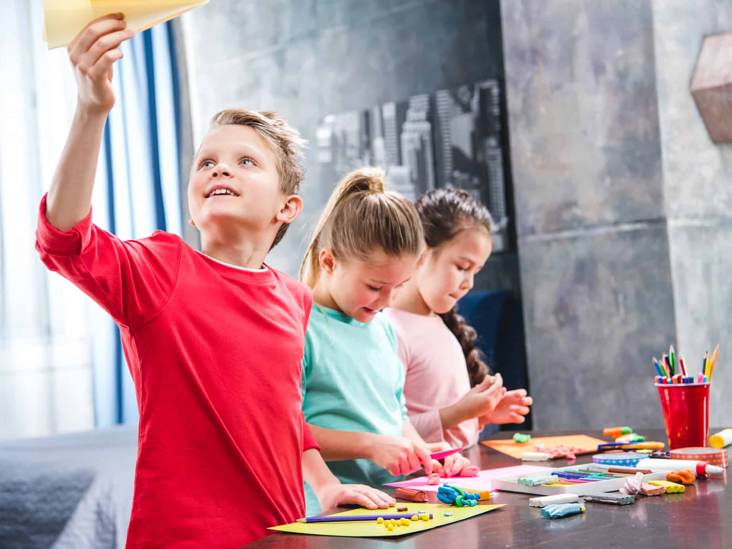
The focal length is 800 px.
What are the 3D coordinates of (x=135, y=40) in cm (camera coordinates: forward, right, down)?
(403, -117, -119)

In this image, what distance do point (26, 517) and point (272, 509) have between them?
142cm

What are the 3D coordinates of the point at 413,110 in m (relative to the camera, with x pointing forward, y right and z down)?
(3.21, 0.19, -0.66)

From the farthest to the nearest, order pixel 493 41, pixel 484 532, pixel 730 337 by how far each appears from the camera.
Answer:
pixel 493 41
pixel 730 337
pixel 484 532

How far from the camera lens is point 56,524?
2.05m

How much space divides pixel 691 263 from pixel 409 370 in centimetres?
113

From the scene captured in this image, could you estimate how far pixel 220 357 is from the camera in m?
0.97

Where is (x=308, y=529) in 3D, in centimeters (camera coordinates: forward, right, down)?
(80, -6, 25)

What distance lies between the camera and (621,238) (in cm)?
238

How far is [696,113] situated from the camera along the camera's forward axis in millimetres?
2354

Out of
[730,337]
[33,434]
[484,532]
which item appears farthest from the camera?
[33,434]

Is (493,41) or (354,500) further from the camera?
(493,41)

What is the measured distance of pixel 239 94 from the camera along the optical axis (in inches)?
156

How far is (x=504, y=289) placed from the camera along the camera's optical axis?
9.75ft

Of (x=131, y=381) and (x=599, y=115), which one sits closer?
(x=599, y=115)

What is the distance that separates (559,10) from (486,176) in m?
0.66

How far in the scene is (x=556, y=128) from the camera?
2531 mm

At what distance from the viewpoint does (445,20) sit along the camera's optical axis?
315 cm

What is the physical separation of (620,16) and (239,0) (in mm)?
2226

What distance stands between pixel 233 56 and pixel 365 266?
2.99 metres

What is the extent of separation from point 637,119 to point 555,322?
666mm

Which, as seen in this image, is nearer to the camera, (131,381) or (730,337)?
(730,337)

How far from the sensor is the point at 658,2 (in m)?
2.30
